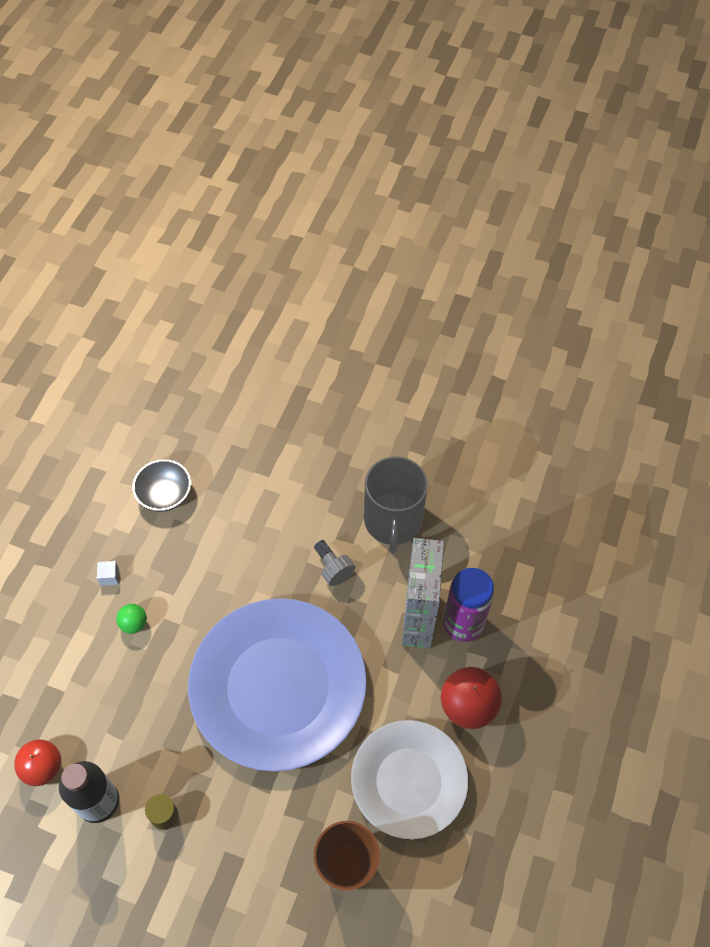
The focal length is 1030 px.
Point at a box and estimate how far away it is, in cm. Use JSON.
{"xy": [422, 593], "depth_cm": 133.5}
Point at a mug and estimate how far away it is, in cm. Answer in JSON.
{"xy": [396, 493], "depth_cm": 160.2}
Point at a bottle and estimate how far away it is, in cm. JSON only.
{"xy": [89, 792], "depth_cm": 126.9}
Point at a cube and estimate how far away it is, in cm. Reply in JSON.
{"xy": [107, 572], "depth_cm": 150.8}
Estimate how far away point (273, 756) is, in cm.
138.7
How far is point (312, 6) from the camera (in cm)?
219.0
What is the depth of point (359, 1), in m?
2.199
